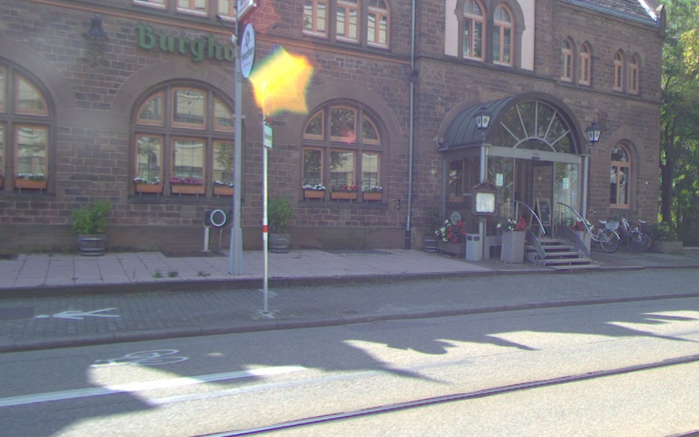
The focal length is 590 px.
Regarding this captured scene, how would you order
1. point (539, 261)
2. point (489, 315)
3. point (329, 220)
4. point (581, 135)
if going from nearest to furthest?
point (489, 315) < point (539, 261) < point (329, 220) < point (581, 135)

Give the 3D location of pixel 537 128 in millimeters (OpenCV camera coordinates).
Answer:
(5642, -2602, 17138)

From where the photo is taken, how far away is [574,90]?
1933cm

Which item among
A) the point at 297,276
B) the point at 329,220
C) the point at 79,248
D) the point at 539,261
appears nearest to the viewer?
the point at 297,276

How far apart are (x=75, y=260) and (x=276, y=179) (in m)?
4.98

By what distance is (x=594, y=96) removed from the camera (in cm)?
1982

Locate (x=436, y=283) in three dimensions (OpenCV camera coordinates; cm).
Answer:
(173, 123, 1151)

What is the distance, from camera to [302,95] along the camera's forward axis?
1527 cm

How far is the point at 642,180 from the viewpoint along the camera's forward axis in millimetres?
20845

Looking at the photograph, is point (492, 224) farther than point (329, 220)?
Yes

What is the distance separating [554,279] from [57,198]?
35.5 ft

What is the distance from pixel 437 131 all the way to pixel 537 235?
3.95 metres

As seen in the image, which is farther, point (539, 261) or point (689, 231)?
point (689, 231)

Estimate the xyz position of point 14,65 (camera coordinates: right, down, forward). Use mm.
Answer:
(-6858, -3045, 12824)

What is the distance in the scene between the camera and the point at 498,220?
14.6m

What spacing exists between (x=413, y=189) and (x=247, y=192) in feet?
14.9

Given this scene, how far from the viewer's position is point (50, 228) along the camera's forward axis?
1302cm

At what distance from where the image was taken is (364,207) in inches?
634

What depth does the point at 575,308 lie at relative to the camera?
9703 mm

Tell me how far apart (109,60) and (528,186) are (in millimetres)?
11950

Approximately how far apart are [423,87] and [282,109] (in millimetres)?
4077

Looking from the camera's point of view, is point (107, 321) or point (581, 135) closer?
point (107, 321)

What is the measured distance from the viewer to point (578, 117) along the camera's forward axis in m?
19.4
